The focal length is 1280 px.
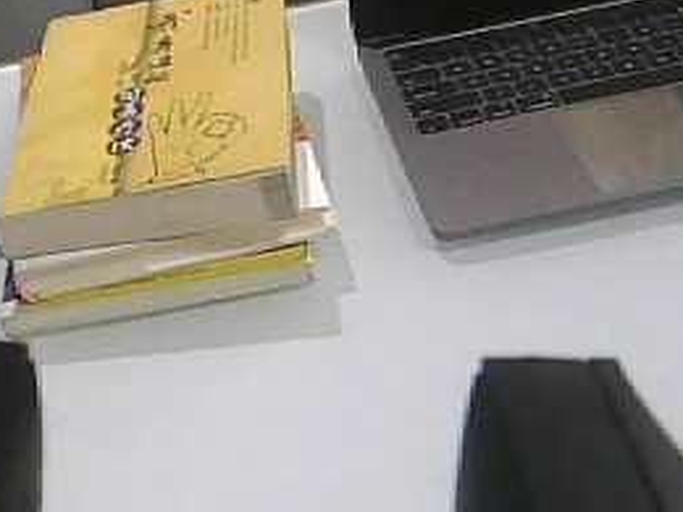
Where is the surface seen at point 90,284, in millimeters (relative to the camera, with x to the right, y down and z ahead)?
(-121, 14, 619)

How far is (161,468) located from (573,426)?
1.503 ft

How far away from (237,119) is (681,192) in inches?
8.72

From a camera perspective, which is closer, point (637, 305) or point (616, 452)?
point (616, 452)

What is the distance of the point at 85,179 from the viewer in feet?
2.01

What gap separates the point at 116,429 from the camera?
0.57 m

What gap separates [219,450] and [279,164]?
133mm

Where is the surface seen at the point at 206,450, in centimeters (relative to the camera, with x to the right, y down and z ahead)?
(-5.7, 8.1, 55.0)

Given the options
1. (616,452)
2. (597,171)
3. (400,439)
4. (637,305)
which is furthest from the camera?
(597,171)

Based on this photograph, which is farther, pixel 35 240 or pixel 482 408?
pixel 35 240

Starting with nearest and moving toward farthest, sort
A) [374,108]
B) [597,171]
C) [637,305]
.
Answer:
[637,305]
[597,171]
[374,108]

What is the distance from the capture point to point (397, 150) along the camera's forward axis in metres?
0.70

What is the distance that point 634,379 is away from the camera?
21.77 inches

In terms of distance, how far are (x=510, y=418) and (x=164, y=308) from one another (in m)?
0.53

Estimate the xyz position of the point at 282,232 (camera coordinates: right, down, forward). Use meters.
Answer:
(-0.028, -0.011, 0.620)

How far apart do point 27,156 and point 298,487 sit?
228 mm

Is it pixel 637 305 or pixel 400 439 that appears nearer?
pixel 400 439

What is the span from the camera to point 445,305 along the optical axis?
1.983 feet

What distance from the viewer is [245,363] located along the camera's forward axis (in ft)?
1.94

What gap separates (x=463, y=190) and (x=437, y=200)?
1.5 cm

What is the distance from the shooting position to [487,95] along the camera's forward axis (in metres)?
0.73

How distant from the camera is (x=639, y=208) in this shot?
0.64m

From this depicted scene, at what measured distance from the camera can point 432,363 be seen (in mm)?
576
